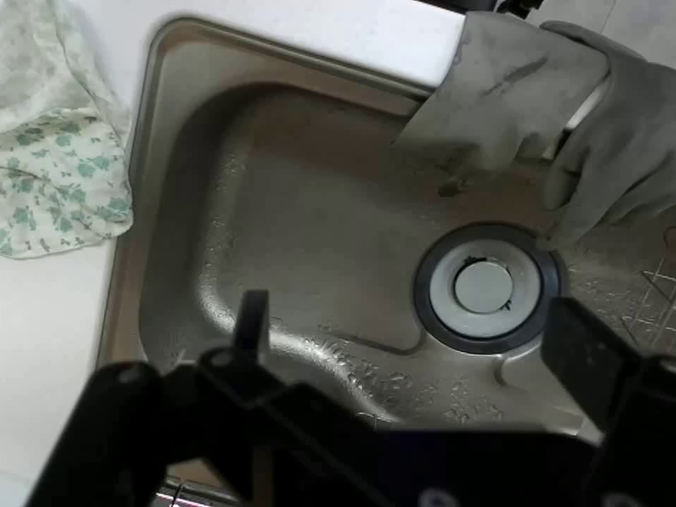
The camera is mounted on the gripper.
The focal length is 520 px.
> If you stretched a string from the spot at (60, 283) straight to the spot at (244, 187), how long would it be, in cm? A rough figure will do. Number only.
24
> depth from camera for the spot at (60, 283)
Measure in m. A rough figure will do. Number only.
0.50
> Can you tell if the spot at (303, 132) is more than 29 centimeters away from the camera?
yes
